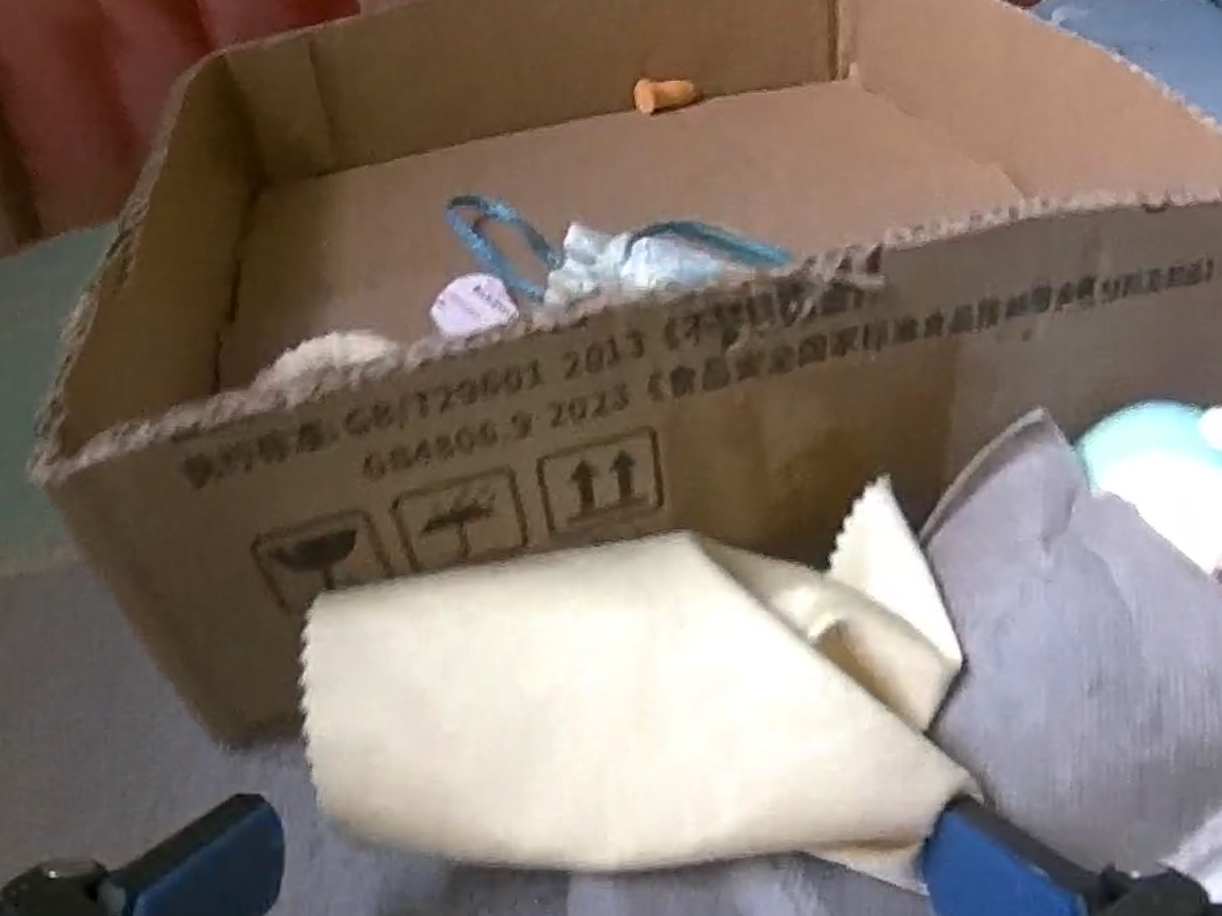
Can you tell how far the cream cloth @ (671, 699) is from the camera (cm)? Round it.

Roughly 15 cm.

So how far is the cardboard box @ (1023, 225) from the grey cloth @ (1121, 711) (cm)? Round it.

The distance is about 8 cm.

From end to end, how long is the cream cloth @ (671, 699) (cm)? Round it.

Around 10 cm long.

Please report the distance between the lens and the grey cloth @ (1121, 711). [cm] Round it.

I'd estimate 15 cm.

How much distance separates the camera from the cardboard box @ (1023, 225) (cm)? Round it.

15 cm or so.

